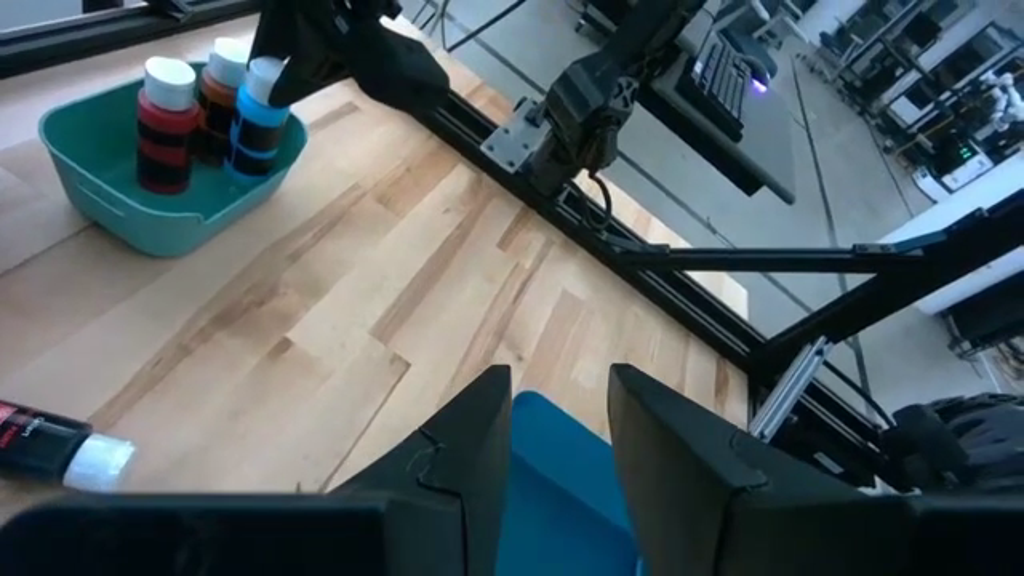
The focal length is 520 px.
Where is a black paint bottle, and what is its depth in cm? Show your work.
Location: (55, 453)
Endpoints: (52, 481), (69, 420)
Size in the image = √((69 − 52)² + (481 − 420)²) = 63 px
Real size ≈ 2.9 cm
Depth = focal length × real size ÷ size in the image = 520 × 2.9 ÷ 63 = 23.9 cm
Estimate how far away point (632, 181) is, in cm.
263.2
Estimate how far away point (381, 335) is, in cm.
41.7
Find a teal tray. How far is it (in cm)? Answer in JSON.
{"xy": [165, 224], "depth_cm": 32.3}
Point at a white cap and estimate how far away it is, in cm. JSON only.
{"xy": [101, 458], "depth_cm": 25.7}
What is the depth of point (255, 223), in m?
0.413
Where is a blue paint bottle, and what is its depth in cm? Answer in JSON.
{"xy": [258, 127], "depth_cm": 36.3}
